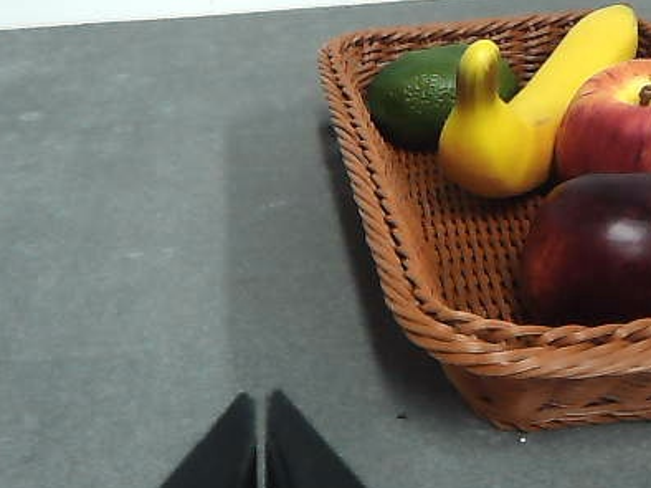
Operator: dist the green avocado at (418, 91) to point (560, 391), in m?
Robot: about 0.206 m
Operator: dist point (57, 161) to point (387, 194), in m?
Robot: about 0.253 m
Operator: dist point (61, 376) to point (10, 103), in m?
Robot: about 0.313 m
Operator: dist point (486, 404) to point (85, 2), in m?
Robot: about 0.566 m
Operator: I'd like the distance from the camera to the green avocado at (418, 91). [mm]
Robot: about 408 mm
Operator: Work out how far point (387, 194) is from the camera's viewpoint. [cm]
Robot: about 29.2 cm
